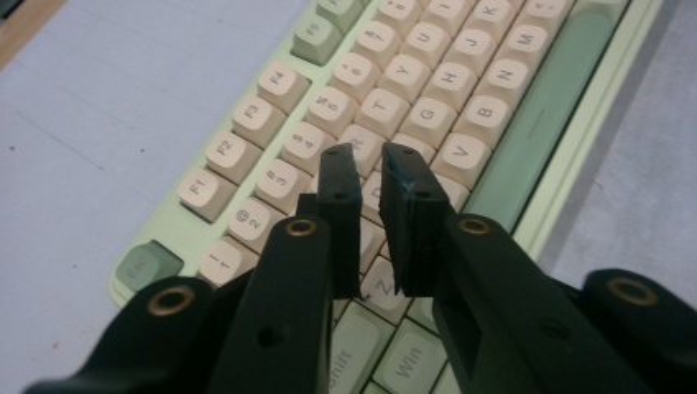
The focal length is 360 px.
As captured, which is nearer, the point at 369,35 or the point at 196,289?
the point at 196,289

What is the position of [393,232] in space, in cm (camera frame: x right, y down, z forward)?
(1.2, 0.9, 9.5)

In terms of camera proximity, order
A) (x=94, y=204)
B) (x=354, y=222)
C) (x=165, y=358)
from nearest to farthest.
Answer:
(x=165, y=358)
(x=354, y=222)
(x=94, y=204)

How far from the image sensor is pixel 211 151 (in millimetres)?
146

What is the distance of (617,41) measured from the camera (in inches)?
5.62

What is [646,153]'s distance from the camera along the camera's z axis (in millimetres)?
145

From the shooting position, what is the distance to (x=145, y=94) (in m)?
0.226

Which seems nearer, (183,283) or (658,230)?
(183,283)

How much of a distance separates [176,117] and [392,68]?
5.38 inches

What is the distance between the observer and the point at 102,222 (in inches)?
7.71

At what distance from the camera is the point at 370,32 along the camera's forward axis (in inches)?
6.13

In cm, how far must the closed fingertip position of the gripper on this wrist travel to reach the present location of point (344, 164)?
1.0

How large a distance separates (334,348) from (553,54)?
13.8 cm

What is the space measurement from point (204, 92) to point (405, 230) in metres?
0.179

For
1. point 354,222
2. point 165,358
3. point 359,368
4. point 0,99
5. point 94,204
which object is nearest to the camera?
point 165,358

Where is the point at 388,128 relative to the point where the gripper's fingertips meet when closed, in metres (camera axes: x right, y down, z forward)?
(0.011, -0.023, 0.036)

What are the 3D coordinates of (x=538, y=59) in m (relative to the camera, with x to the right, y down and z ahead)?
(0.076, -0.055, 0.142)

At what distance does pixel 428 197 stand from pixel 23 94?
1.028 ft

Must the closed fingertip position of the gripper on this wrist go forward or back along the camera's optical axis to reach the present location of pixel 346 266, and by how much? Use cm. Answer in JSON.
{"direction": "back", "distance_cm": 2.1}

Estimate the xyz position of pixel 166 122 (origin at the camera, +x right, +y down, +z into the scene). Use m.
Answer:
(-0.109, -0.045, 0.213)

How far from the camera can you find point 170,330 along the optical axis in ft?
0.176

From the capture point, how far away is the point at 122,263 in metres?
0.135

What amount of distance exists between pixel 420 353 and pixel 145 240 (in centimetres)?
11.8

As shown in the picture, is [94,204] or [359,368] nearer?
[359,368]

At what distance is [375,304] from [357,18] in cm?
12.9

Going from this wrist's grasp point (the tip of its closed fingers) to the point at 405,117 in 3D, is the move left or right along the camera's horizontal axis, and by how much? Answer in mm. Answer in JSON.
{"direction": "right", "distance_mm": 18}

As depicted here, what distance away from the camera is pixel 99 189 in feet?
0.674
